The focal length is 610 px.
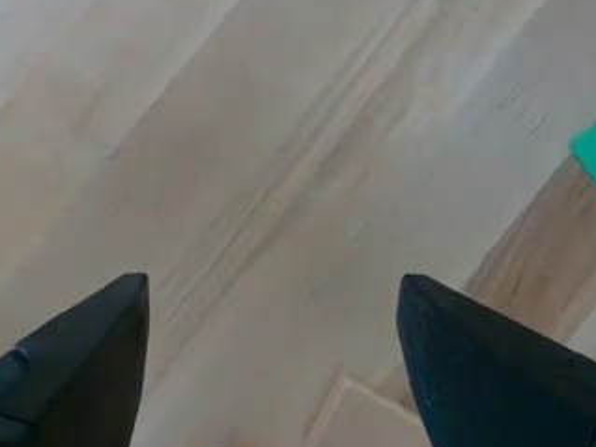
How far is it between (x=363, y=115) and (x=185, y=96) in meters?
0.068

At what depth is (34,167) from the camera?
222 millimetres

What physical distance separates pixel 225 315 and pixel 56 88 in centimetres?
10.8

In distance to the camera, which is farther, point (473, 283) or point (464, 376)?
point (473, 283)

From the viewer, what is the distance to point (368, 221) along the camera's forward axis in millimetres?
235

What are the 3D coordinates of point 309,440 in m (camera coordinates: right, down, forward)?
(0.003, 0.082, 0.233)

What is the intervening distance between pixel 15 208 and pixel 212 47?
0.098 metres

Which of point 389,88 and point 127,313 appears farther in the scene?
point 389,88

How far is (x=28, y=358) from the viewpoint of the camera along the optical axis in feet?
0.226

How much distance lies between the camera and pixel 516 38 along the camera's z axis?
0.240 metres

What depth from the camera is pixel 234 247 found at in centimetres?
23.0

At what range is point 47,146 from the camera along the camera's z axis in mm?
223

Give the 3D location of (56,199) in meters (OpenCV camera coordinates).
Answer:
(-0.093, -0.009, 0.223)

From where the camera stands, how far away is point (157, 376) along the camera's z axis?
0.746 ft

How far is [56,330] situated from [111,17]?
179 mm

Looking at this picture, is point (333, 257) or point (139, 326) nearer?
point (139, 326)

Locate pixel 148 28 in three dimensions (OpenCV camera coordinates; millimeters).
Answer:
(-58, -75, 226)

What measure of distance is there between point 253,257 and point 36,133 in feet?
0.315

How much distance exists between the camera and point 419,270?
0.237 metres

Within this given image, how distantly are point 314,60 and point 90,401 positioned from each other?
185mm

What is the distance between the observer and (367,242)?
235 millimetres

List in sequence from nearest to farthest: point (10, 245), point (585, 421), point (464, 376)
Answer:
1. point (585, 421)
2. point (464, 376)
3. point (10, 245)

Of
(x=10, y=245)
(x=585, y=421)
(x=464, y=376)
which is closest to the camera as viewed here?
(x=585, y=421)
